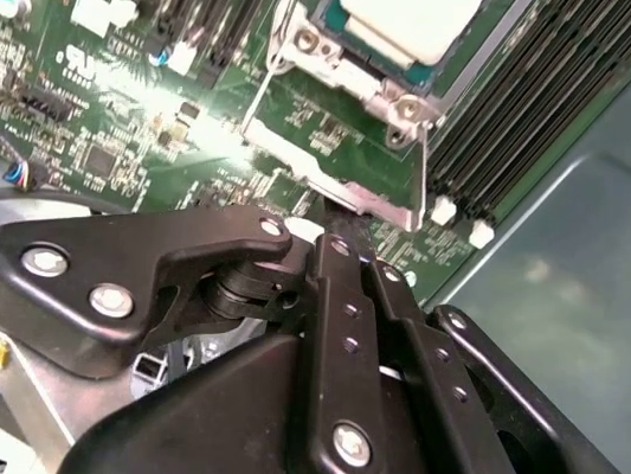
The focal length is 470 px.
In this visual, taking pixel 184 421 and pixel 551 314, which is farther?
pixel 551 314

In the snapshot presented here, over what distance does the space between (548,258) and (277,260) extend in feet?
0.383

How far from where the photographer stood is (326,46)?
0.566 ft

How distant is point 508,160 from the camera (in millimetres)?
196

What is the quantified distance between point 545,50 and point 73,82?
180 millimetres

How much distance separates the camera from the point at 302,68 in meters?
0.176

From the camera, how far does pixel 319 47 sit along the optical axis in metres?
0.172

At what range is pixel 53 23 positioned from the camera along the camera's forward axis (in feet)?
0.561

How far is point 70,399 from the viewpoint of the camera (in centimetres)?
6.5

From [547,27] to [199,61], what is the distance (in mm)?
126

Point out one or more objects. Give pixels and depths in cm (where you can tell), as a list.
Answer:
- cover [324,172]
- cpu [420,4]: 16.3 cm

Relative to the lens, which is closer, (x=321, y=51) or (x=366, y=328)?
(x=366, y=328)

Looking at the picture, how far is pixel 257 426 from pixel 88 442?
2.2 centimetres

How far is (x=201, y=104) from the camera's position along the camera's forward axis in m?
0.186

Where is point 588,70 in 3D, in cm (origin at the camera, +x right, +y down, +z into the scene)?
(10.3, -6.3, 18.1)

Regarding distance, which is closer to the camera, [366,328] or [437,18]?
[366,328]

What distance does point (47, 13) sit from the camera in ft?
0.556

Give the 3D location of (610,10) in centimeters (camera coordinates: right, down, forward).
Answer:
(10.5, -8.1, 17.1)
